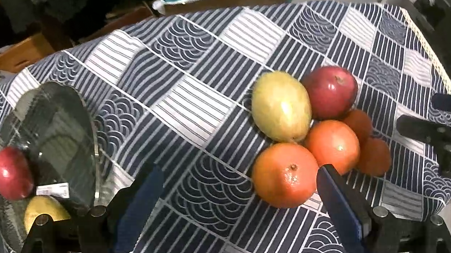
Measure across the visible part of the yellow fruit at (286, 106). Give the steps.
True size ≈ 6.2 cm
Edges: (251, 106), (310, 106)
Size in pixels = 310 − 251 = 59 px
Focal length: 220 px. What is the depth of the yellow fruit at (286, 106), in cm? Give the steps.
Distance = focal length × true size ÷ size in pixels = 220 × 6.2 ÷ 59 = 23.1 cm
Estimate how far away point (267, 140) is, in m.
0.258
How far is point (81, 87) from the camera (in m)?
0.258
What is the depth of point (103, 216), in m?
0.065
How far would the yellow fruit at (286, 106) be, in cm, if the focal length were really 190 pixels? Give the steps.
Distance = focal length × true size ÷ size in pixels = 190 × 6.2 ÷ 59 = 20.0 cm
